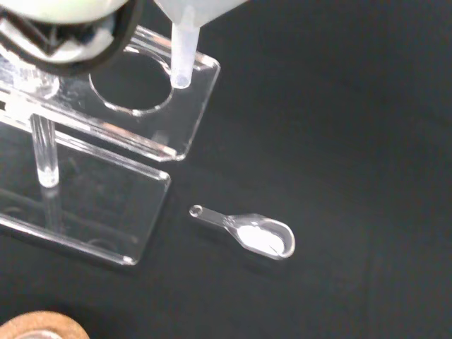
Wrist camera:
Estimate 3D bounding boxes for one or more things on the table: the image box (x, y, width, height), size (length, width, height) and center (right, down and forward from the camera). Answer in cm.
1. clear plastic scoop: [189, 205, 106, 55]; [10.5, 3.1, 1.6]; [1.7, 5.9, 41.5] cm

